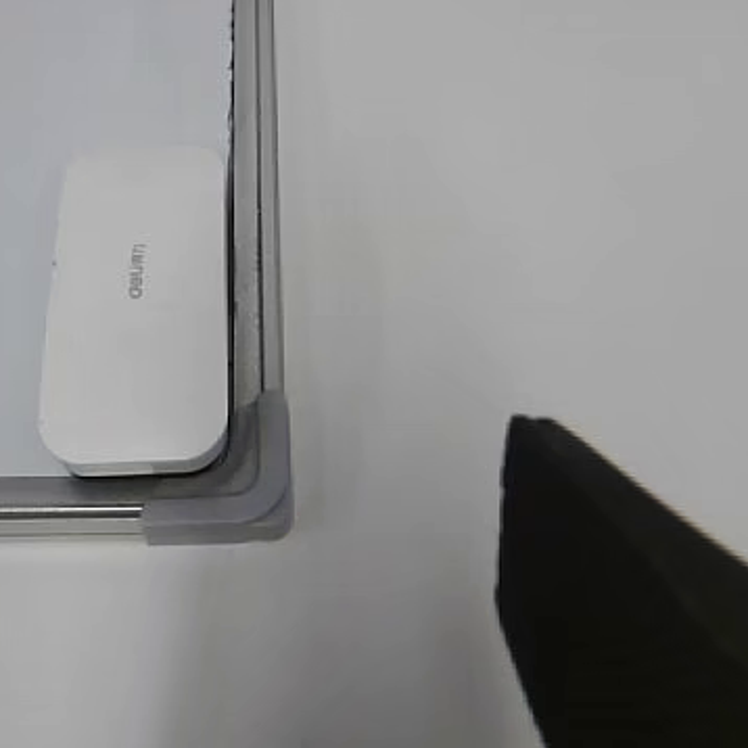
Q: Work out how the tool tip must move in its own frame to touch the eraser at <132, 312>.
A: left: 3.0 centimeters, down: 8.5 centimeters, forward: 21.9 centimeters
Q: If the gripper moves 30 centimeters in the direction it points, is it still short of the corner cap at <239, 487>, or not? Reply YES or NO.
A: NO
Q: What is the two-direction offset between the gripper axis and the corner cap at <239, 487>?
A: right: 0.6 centimeters, down: 12.8 centimeters
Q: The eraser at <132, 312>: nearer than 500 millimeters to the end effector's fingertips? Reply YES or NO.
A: YES
